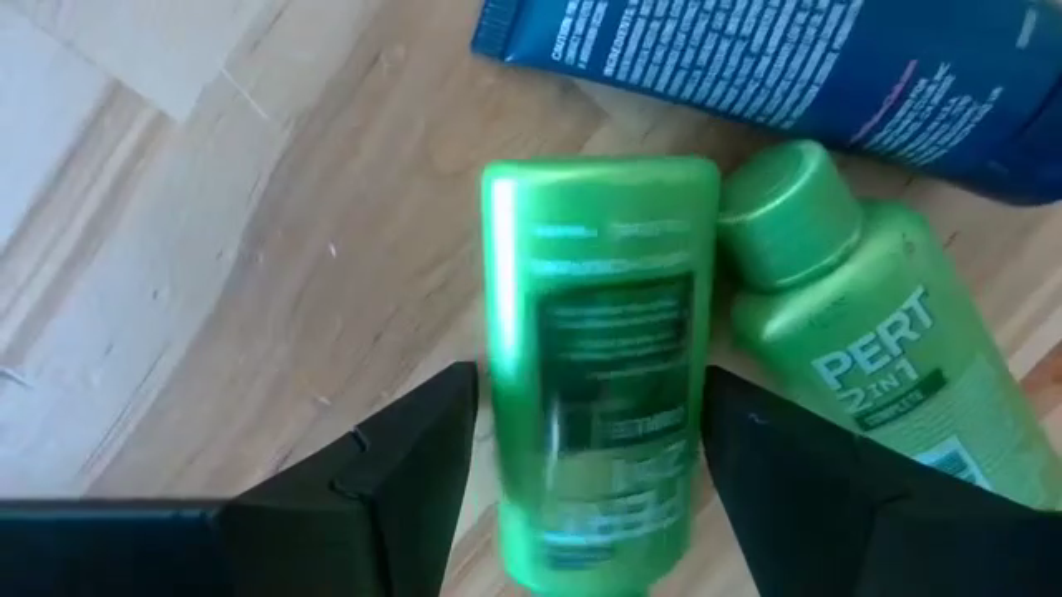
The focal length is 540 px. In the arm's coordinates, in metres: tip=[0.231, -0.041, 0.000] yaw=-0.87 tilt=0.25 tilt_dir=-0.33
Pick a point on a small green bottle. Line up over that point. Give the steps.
Small green bottle: pixel (599, 332)
Spot straight below the gripper: (584, 396)
Offset right in the image ≈ -0.008 m, ignoring height (the point only appears right of the landing spot because of the viewpoint)
Offset up in the image ≈ 0.023 m
Image right, in the arm's axes = (cos(yaw), sin(yaw)) = (cos(-0.87), sin(-0.87)) = (0.645, -0.764)
Image up, in the arm's axes = (-sin(yaw), cos(yaw)) = (0.764, 0.645)
Move = offset right · image right + offset up · image up = -0.008 · (0.645, -0.764) + 0.023 · (0.764, 0.645) = (0.012, 0.021) m
New position = tip + move = (0.231, -0.041) + (0.012, 0.021) = (0.243, -0.020) m
Distance to move = √(0.012² + 0.021²) = 0.024 m
Already lined up (within 0.02 m)? 0.024 ≥ 0.02, so no
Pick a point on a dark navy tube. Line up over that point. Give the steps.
Dark navy tube: pixel (749, 67)
Spot straight below the gripper: (584, 396)
Offset right in the image ≈ 0.016 m
Offset up in the image ≈ 0.059 m
Image right, in the arm's axes = (cos(yaw), sin(yaw)) = (cos(-0.87), sin(-0.87)) = (0.645, -0.764)
Image up, in the arm's axes = (-sin(yaw), cos(yaw)) = (0.764, 0.645)
Move = offset right · image right + offset up · image up = 0.016 · (0.645, -0.764) + 0.059 · (0.764, 0.645) = (0.055, 0.026) m
New position = tip + move = (0.231, -0.041) + (0.055, 0.026) = (0.286, -0.015) m
Distance to move = √(0.055² + 0.026²) = 0.061 m
Already lined up (within 0.02 m)? 0.061 ≥ 0.02, so no
